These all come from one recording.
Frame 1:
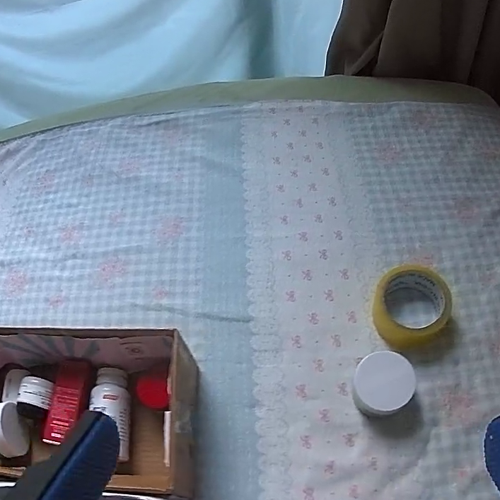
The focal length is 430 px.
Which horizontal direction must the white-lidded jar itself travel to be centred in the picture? Left.
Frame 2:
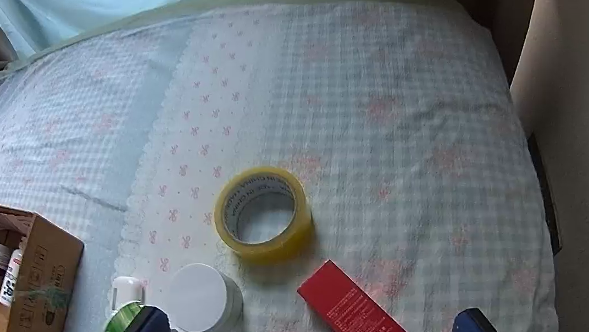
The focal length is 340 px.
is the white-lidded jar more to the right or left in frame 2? Left.
